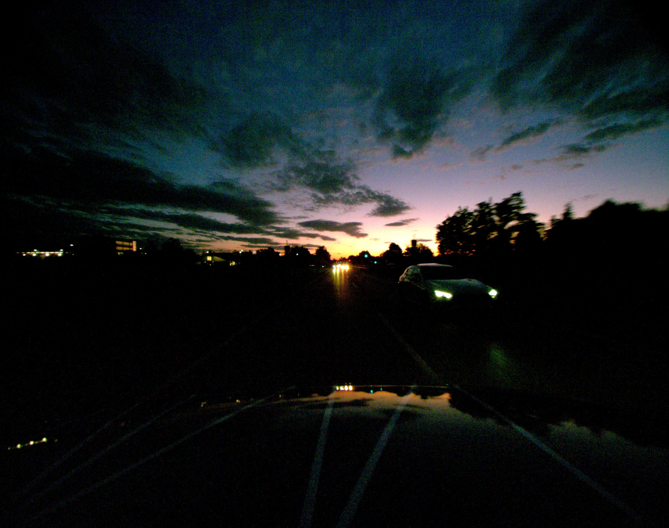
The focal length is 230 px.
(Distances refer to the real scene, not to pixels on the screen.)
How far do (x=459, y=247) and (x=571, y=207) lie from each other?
14.0 metres

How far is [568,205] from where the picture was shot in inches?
1147

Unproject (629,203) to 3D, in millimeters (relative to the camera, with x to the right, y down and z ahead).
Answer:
(28468, -6150, 22734)

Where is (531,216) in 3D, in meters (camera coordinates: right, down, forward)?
(25.73, -6.53, 30.85)

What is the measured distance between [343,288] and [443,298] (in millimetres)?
8577

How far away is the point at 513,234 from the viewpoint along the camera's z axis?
112 ft

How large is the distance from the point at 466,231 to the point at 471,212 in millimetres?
3157

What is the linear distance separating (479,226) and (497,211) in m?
3.84

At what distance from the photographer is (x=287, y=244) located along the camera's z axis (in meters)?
20.8

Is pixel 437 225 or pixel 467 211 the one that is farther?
pixel 437 225

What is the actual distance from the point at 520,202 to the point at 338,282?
26.6 m

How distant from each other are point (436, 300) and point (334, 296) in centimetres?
570

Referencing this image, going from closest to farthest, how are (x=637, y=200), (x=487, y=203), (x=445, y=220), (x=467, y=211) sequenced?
1. (x=637, y=200)
2. (x=487, y=203)
3. (x=467, y=211)
4. (x=445, y=220)

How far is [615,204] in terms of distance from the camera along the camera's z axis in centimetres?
2380

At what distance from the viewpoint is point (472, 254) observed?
128ft

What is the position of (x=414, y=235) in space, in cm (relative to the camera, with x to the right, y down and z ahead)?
(688, -273, 2058)

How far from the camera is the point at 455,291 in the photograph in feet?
24.9

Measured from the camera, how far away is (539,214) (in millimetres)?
28367

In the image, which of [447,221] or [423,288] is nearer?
[423,288]

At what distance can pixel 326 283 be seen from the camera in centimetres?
1974

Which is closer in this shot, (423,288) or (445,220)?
(423,288)

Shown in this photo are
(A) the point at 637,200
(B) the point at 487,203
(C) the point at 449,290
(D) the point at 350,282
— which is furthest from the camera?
(B) the point at 487,203

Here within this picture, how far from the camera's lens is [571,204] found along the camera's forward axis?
95.1 feet
